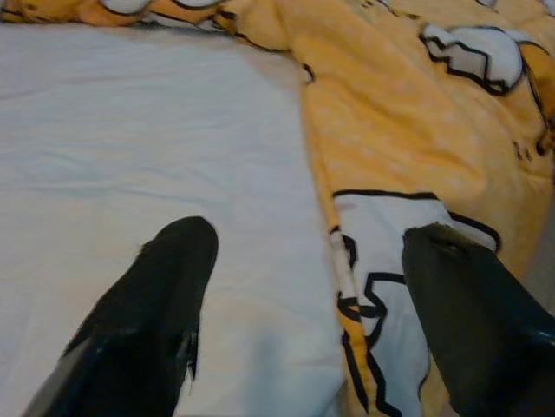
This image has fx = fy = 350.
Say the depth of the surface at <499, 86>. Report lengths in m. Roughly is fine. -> Approx. 0.37 m.
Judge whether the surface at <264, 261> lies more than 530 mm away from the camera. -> No.
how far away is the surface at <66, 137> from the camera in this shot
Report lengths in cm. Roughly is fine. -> Approx. 39 cm.
